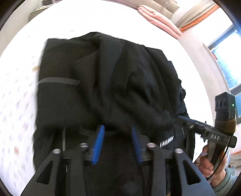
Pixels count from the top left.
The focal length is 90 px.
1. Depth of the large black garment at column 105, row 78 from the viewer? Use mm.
Looks like 143 mm.
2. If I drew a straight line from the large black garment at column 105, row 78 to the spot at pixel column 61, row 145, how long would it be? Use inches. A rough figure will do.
I get 6 in.
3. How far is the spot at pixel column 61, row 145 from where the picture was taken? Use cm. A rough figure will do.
Its depth is about 14 cm.
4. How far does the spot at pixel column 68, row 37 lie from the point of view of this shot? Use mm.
The spot at pixel column 68, row 37 sits about 276 mm away.
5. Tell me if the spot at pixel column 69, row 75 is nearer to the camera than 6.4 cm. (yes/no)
no
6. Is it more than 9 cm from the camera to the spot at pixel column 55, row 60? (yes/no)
yes
